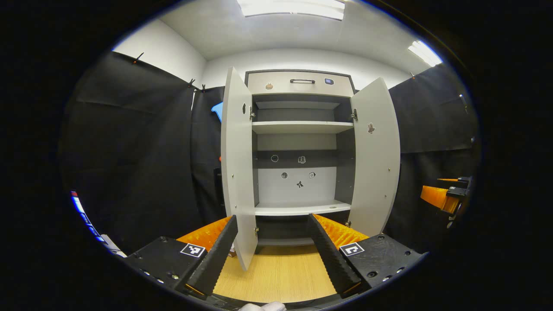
Looking through the camera, point <169, 162> is about 72.4 cm away.
By my estimate, point <196, 217> is 87.8 cm from the camera.
Measured from the camera, point <350, 82> sits behind point <247, 211> by 7.4 cm.
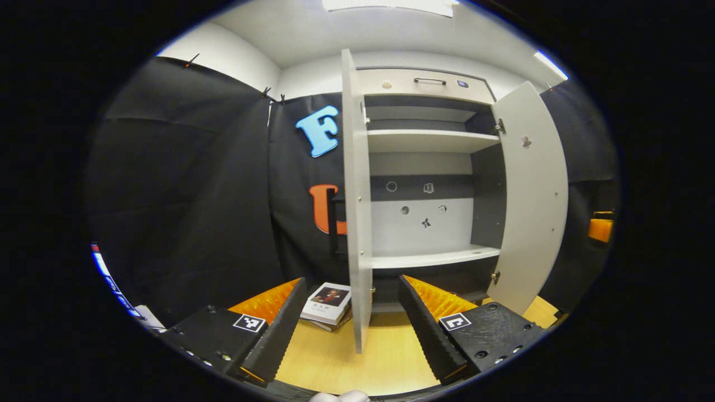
Looking through the camera, point <385, 147> is about 60.9 cm away.
By my estimate, point <473, 177> is 65.8 cm from the camera.
